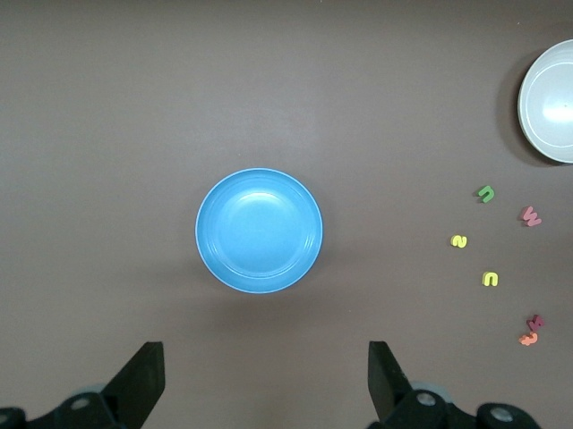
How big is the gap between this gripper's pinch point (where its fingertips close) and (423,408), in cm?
8.1

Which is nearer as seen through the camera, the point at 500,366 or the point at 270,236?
the point at 270,236

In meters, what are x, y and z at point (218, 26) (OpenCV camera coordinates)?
(-0.110, -0.296, 0.530)

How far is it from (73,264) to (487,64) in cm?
74.6

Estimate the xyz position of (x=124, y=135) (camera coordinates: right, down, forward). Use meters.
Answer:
(-0.256, -0.129, 0.535)

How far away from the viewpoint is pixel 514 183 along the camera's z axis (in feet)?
1.939

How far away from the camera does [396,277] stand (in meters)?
0.590

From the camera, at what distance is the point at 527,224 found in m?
0.596

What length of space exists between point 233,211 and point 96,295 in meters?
0.260

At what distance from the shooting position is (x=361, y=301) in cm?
58.9

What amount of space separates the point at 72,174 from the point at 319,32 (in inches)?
17.47

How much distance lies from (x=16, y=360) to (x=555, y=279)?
0.924 m

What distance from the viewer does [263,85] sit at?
544 millimetres

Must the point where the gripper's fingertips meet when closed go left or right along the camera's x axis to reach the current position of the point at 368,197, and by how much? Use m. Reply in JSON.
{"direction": "right", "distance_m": 0.141}

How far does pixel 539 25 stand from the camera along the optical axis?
56.7 centimetres

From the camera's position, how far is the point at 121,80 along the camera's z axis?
1.728ft

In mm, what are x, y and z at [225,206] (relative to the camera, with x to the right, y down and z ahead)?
(-101, -18, 549)

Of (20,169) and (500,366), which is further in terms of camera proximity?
(500,366)

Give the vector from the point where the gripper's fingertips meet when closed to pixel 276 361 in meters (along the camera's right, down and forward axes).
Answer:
(-0.012, 0.181, 0.423)

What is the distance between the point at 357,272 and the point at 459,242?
183 mm

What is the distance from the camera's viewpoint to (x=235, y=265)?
560 millimetres

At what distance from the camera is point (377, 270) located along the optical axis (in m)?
0.586

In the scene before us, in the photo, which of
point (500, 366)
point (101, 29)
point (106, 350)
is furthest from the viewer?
point (500, 366)

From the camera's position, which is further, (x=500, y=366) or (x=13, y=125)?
(x=500, y=366)

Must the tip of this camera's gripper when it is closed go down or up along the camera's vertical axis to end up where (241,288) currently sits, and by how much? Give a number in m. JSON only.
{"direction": "down", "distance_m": 0.049}

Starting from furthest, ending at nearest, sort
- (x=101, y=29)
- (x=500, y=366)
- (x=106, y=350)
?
1. (x=500, y=366)
2. (x=106, y=350)
3. (x=101, y=29)

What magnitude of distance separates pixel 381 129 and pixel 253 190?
231 millimetres
